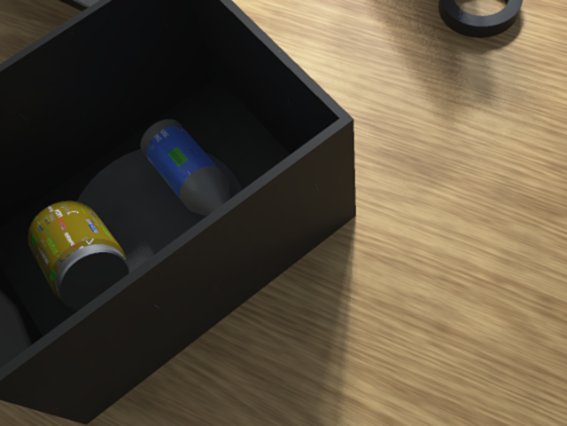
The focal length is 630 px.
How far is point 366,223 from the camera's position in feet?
2.573

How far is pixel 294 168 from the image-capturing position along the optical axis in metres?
0.587

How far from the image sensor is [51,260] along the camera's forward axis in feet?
2.187

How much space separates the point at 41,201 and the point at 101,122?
0.453ft

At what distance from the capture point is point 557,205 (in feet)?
2.512

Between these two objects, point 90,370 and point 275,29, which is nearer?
point 90,370

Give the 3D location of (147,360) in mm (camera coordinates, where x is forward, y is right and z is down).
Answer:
(698, -150, 162)

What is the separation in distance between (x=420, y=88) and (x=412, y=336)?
1.116ft

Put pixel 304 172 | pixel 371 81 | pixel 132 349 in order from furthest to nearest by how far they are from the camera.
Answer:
1. pixel 371 81
2. pixel 132 349
3. pixel 304 172

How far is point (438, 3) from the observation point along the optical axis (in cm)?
90.2

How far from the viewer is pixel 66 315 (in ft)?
2.545

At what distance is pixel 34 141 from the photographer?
76.7cm

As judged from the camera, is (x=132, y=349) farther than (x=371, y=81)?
No

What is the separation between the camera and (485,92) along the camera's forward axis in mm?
843

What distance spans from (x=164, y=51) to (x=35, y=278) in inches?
12.95

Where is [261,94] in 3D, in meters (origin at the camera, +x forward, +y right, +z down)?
(0.766, -0.026, -0.143)

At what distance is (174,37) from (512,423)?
59.3 cm
